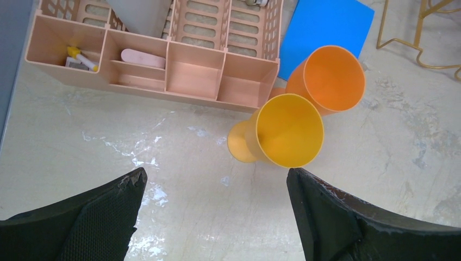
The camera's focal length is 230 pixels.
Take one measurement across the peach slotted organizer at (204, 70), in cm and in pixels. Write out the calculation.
Actual size ≈ 33.5 cm
Edges: (25, 56), (278, 56)
Size in the image = 278 - 25 = 253 px
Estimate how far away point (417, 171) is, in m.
0.487
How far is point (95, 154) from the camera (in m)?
0.366
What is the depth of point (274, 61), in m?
0.349
